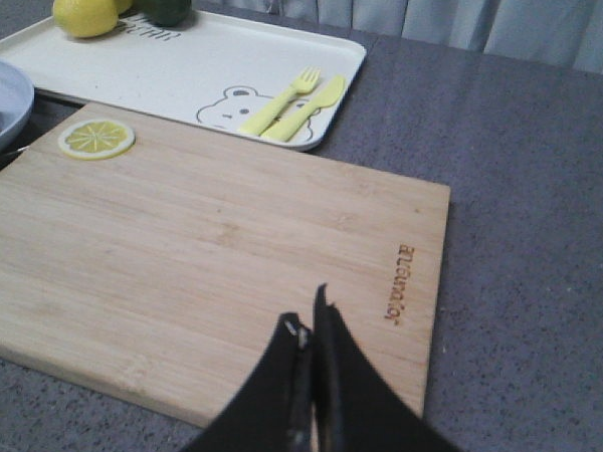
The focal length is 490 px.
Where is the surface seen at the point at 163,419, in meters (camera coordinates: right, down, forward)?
(-0.070, 0.098, 0.256)

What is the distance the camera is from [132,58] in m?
0.556

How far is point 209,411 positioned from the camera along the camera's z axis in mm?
244

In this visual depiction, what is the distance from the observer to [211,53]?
586 mm

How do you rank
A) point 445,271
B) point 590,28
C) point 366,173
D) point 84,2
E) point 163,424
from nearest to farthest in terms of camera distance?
1. point 163,424
2. point 445,271
3. point 366,173
4. point 84,2
5. point 590,28

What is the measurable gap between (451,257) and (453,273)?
0.053ft

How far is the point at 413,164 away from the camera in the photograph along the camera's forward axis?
17.72 inches

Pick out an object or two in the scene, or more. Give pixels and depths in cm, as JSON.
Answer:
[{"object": "tray", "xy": [183, 69], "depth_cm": 54.8}, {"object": "wooden cutting board", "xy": [213, 245], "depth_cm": 32.9}]

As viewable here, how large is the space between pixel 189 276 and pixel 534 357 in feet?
0.704

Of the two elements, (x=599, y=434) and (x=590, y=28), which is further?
(x=590, y=28)

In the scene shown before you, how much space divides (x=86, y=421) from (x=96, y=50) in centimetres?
44.9

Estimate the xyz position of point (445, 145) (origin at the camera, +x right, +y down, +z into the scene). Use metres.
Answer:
(0.140, -0.079, 0.481)

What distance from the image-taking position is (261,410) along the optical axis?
0.247 ft

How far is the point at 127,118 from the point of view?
0.437m

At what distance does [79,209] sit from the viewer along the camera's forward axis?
34.5 cm

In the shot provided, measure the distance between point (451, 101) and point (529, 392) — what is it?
1.169 feet

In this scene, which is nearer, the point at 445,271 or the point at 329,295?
the point at 329,295

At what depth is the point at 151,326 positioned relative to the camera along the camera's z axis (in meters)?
0.278
